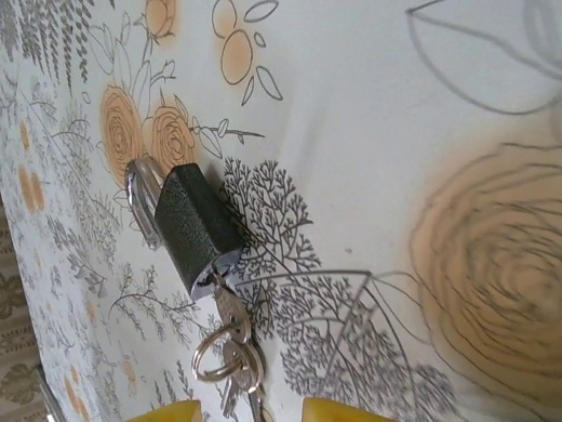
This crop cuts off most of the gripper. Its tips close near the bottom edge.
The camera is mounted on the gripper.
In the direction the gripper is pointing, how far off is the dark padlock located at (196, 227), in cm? 3.5cm
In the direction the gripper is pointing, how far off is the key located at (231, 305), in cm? 3.7cm
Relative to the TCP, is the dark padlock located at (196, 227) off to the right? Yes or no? No
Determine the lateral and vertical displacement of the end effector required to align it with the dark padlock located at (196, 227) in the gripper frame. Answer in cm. 1.4cm left, 3.2cm up
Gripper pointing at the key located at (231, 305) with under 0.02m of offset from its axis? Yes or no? Yes
